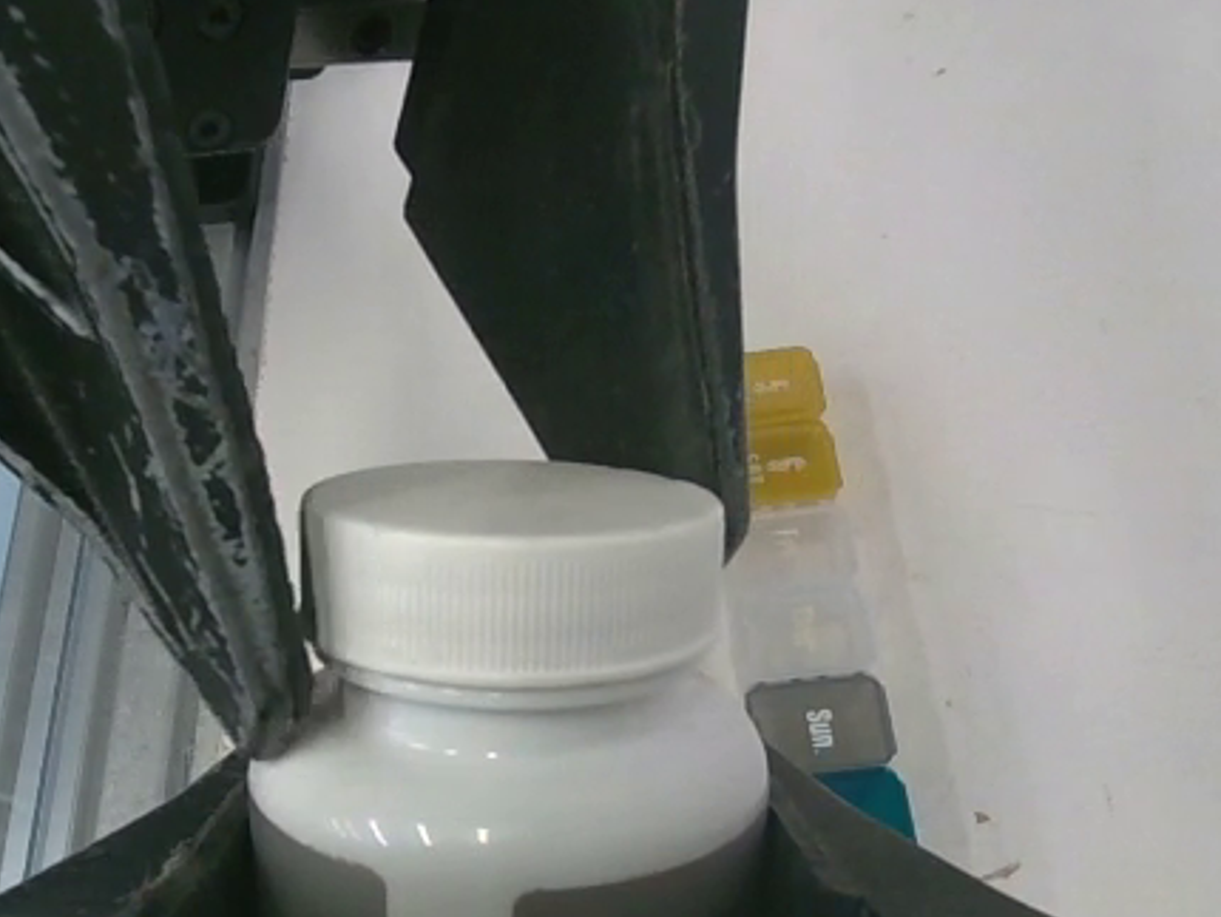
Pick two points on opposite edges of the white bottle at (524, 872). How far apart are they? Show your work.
Real size ≈ 4.6 cm
Edge pixels: (262, 872), (753, 872)
Apparent size = 753 - 262 = 491 px
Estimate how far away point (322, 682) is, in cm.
10.5
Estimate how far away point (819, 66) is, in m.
0.452
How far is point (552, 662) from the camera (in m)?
0.091
